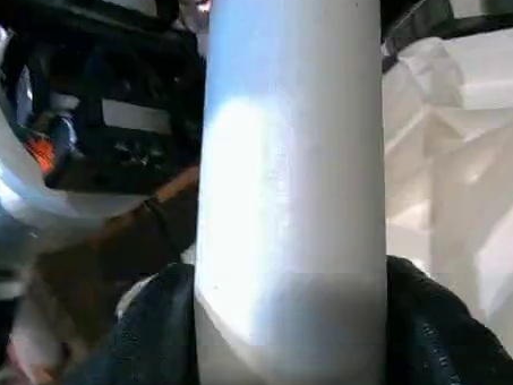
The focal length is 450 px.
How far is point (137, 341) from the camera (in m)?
0.074
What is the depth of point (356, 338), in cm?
8.0
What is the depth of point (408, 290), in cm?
8.7
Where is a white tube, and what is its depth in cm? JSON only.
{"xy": [290, 259], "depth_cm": 8.0}
